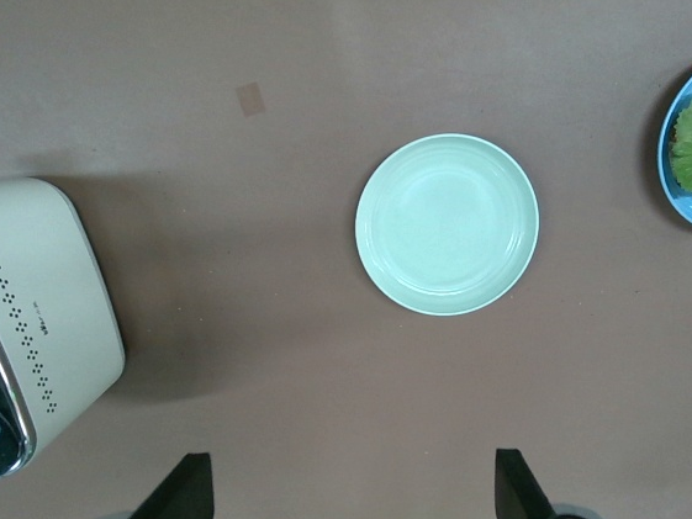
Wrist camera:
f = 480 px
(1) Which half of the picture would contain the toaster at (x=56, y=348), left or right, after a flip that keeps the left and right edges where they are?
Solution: Left
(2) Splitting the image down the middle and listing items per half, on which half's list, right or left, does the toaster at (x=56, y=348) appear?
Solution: Left
